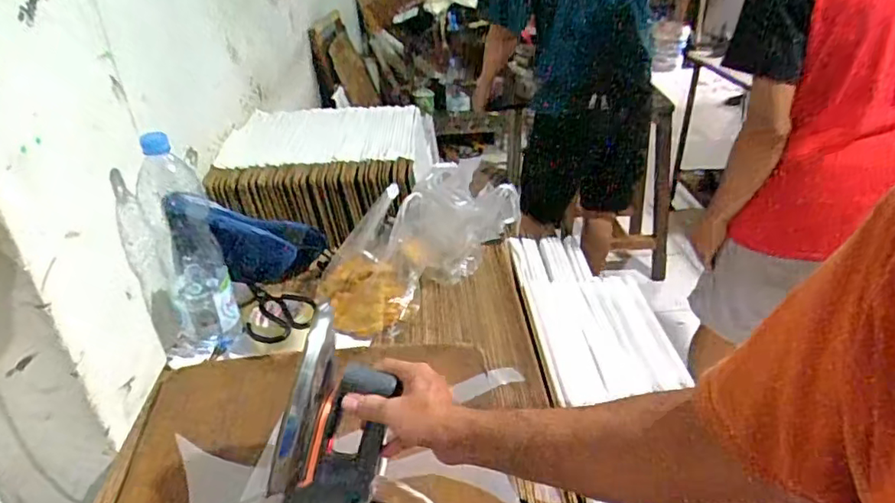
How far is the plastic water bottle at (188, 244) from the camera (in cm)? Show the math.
Opposite edges: (158, 131), (211, 354)
Real size ≈ 33.2 cm
Size in pixels = √((211 - 158)² + (354 - 131)²) = 229 px
Focal length ≈ 580 px
Depth = focal length × real size / size in pixels = 580 × 33.2 / 229 = 84.1 cm
